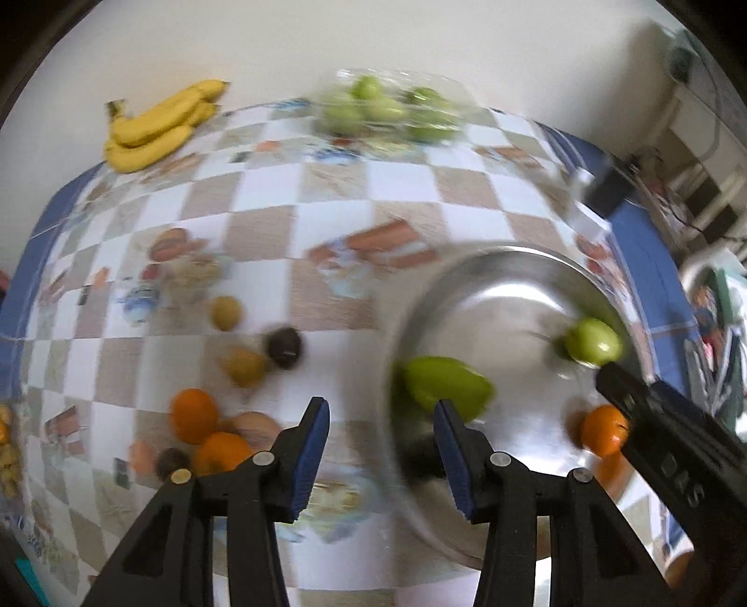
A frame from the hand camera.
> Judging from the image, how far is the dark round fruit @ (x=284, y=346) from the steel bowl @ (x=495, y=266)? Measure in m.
Somewhere around 0.161 metres.
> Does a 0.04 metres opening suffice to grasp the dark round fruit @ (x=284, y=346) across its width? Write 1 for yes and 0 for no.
1
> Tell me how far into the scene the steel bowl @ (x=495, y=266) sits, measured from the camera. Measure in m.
I'd say 0.201 metres.
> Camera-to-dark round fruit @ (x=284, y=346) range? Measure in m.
That's 0.173 metres.
